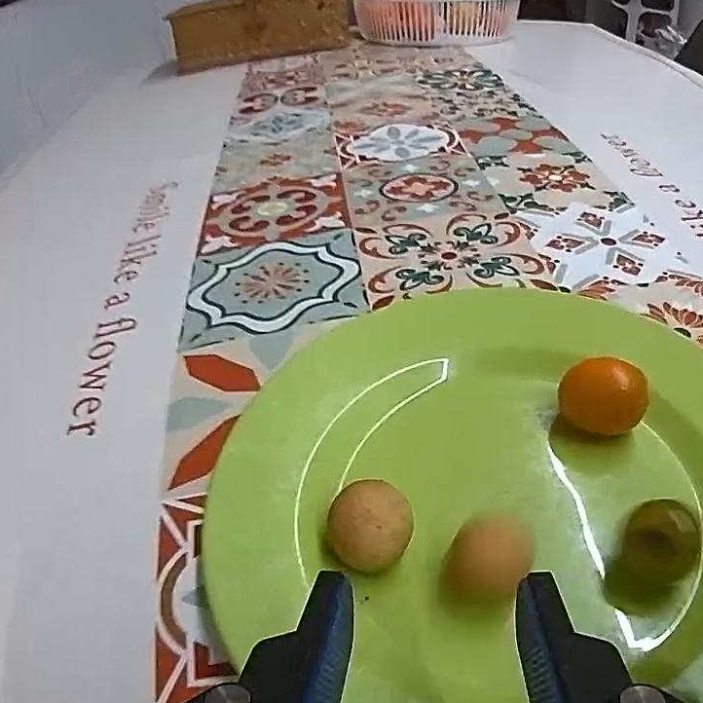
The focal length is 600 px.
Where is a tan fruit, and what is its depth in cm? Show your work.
Location: (491, 560)
Edge pixels: (473, 603), (506, 515)
Apparent size = sqrt((506 - 473)^2 + (603 - 515)^2) = 94 px
Physical size: about 2.9 cm
Depth = focal length * physical size / apparent size = 600 * 2.9 / 94 = 18.5 cm
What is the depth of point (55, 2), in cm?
109.4
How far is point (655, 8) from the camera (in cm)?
149.5
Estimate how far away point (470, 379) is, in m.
0.25
